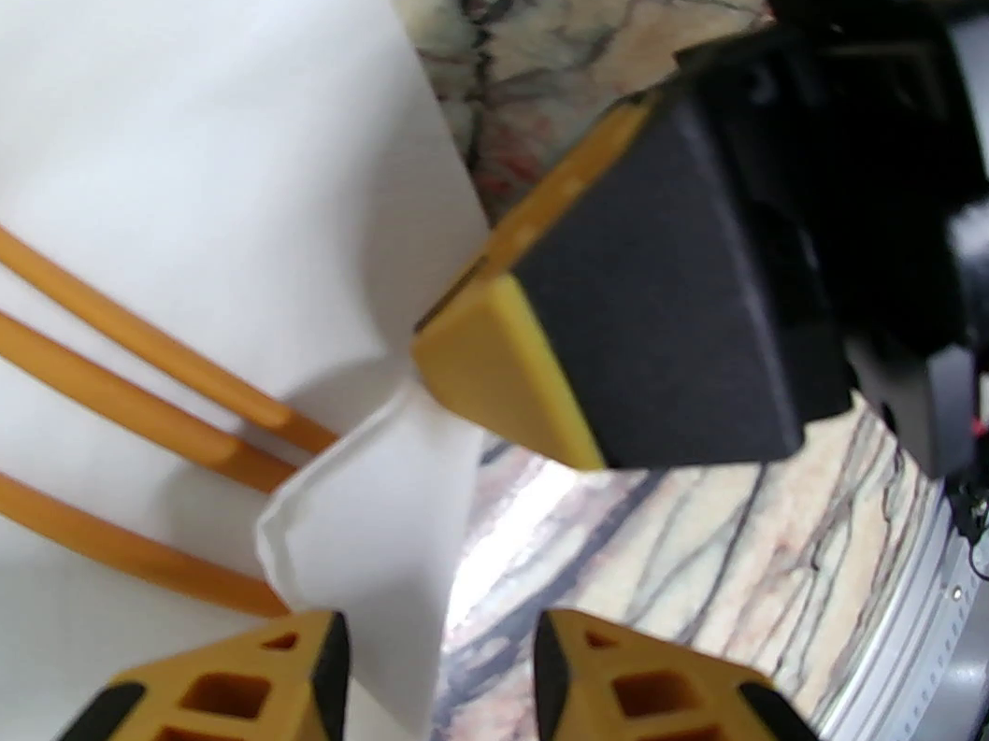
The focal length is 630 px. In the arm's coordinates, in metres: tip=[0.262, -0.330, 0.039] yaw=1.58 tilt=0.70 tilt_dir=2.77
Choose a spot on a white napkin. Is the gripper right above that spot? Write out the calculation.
White napkin: pixel (201, 113)
Where the gripper would land: (374, 582)
Gap right in the picture ≈ -0.038 m
Gap up in the picture ≈ 0.095 m
Picture right, in the arm's axes = (cos(yaw), sin(yaw)) = (cos(1.58), sin(1.58)) = (-0.009, 1.000)
Picture up, in the arm's axes = (-sin(yaw), cos(yaw)) = (-1.000, -0.009)
Move = gap right × picture right + gap up × picture up = -0.038 × (-0.009, 1.000) + 0.095 × (-1.000, -0.009) = (-0.095, -0.039) m
Goal = tip + move = (0.262, -0.330) + (-0.095, -0.039) = (0.167, -0.369) m
Length of the move = √((-0.095)² + (-0.039)²) = 0.103 m
Lined up (within 0.02 m)? 0.103 ≥ 0.02, so no
